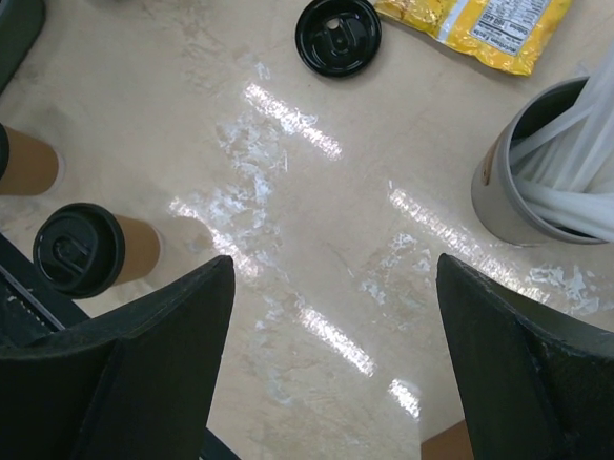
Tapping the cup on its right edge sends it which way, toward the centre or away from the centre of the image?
Away from the centre

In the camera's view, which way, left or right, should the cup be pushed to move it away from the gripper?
Left

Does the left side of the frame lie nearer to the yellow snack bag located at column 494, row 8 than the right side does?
No

